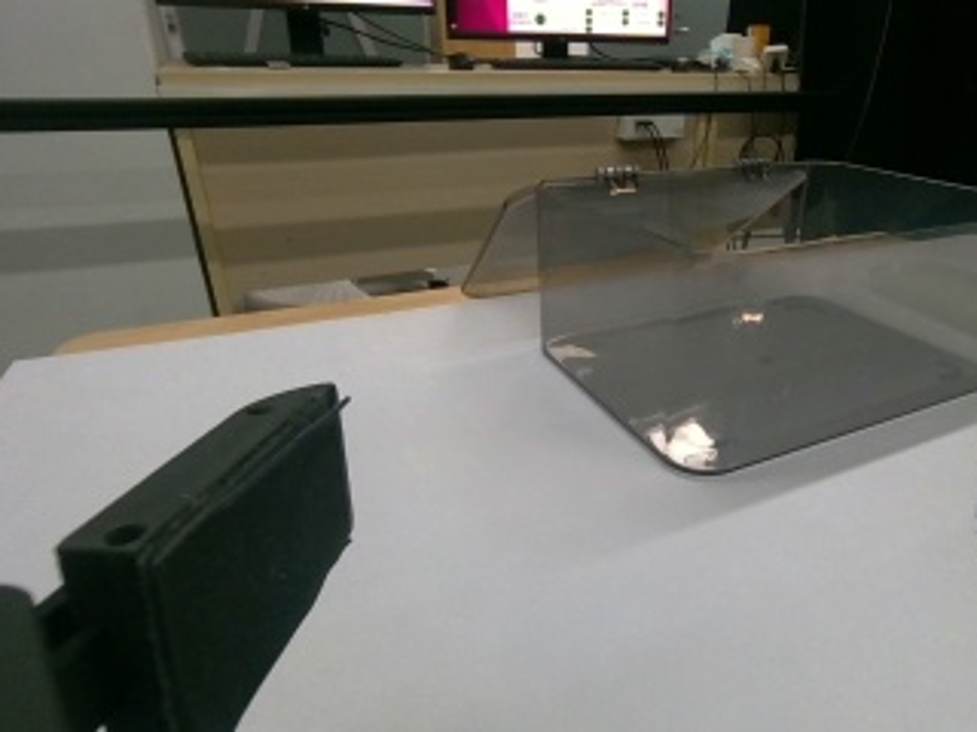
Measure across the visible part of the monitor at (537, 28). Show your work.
Actual size ≈ 60.0 cm
Opposite edges: (447, 28), (670, 28)
Size in pixels = 670 − 447 = 223 px
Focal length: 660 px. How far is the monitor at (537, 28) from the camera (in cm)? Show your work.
Depth = focal length × actual size ÷ size in pixels = 660 × 60.0 ÷ 223 = 177.6 cm
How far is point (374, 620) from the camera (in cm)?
20.5
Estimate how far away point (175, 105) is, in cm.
93.1
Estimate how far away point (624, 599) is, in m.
0.21
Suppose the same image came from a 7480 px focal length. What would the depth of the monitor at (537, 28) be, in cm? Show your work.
Depth = focal length × actual size ÷ size in pixels = 7480 × 60.0 ÷ 223 = 2012.6 cm
